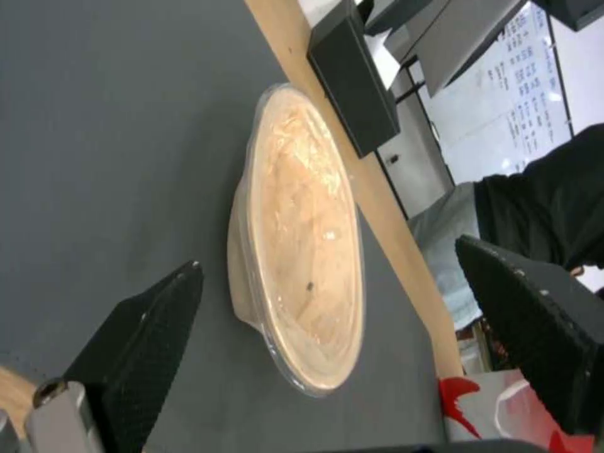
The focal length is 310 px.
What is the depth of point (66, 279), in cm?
14.7
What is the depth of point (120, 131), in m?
0.194
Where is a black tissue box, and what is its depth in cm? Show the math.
Location: (338, 55)
Endpoints: (325, 90), (376, 68)
Size in the image = sqrt((376 - 325)**2 + (90 - 68)**2) = 56 px
Real size ~ 9.6 cm
Depth = focal length * real size / size in the image = 310 * 9.6 / 56 = 53.1 cm
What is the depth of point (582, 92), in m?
2.243
